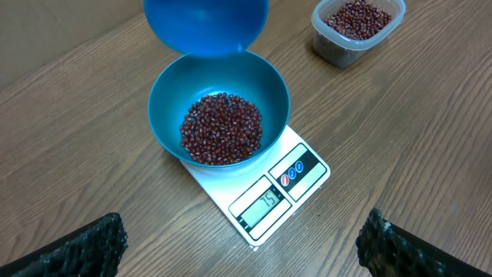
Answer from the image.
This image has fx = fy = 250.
Input: In the gripper's frame, what is the left/right and up/down move toward the blue scoop located at (x=207, y=28)? Report lengths in inches.
Output: About 1.2 in to the left and 2.5 in up.
Input: what is distance of the blue scoop located at (x=207, y=28) to the camera
Report lengths in inches.
Output: I'd say 7.9 in.
Input: Should the hand be moved left or right to match up with the smooth round blue bowl located at (x=240, y=74)?
Output: Left, that's it.
Input: With 4 in more along my pointing direction, would I still be short of the white scale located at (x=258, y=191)? Yes or no?
Output: Yes.
Input: the depth at the smooth round blue bowl located at (x=240, y=74)? Report lengths in inches.
Output: 14.2 in or so.
